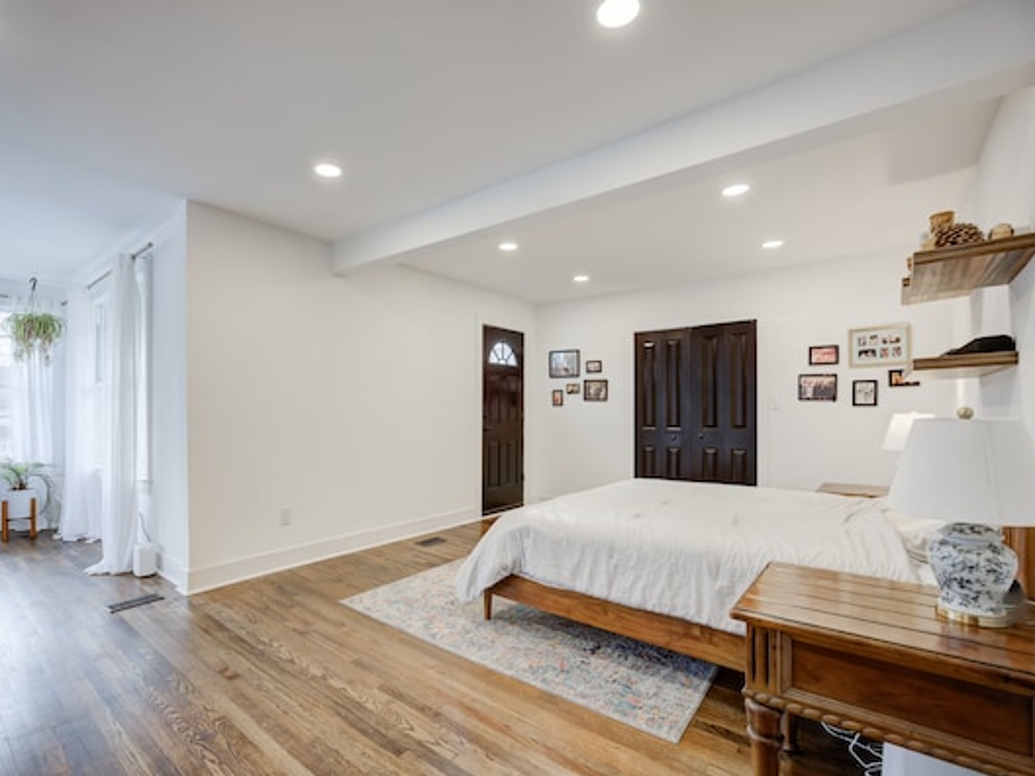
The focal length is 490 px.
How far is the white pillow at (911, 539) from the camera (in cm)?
224.1
